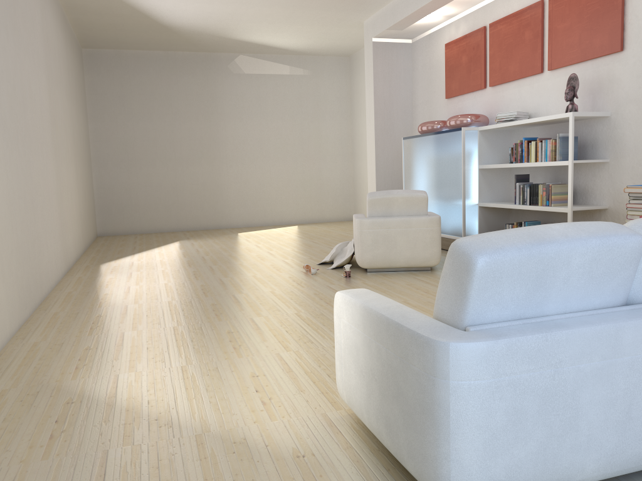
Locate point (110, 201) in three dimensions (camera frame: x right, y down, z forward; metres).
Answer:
(-4.14, -0.77, 10.94)

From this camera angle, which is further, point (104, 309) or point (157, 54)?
point (157, 54)

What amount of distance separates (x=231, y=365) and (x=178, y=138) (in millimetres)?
8872

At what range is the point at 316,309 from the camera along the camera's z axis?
4333 millimetres

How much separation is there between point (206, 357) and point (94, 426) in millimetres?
931

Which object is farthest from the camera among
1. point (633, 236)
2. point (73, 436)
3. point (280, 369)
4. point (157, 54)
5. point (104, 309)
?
point (157, 54)

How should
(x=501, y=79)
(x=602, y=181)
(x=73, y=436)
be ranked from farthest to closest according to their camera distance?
(x=501, y=79) → (x=602, y=181) → (x=73, y=436)

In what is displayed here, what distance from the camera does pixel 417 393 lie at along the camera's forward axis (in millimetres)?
1665

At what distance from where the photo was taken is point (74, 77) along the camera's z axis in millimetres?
8935

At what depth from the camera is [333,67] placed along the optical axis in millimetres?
12024

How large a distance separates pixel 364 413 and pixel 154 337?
208 centimetres

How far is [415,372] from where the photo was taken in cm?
166

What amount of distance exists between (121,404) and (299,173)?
382 inches

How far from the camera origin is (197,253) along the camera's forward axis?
784cm

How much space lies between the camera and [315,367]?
303 centimetres

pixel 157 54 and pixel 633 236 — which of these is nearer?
pixel 633 236

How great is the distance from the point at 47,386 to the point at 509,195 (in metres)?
5.80

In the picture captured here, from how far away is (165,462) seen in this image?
207cm

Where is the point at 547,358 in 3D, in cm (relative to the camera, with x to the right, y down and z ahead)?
(65, 34, 160)

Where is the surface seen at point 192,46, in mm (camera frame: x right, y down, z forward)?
(-2462, -3720, 10624)

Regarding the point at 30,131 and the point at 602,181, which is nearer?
the point at 30,131

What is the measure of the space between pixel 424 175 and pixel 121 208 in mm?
6314

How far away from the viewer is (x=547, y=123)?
19.8 ft
